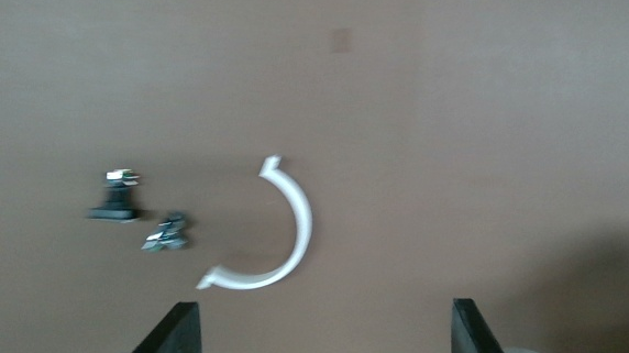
Operator: Give me the side offset to the clip seen at 304,223, measured from the fingertips. I need it in inches.
Robot: 2.2 to the left
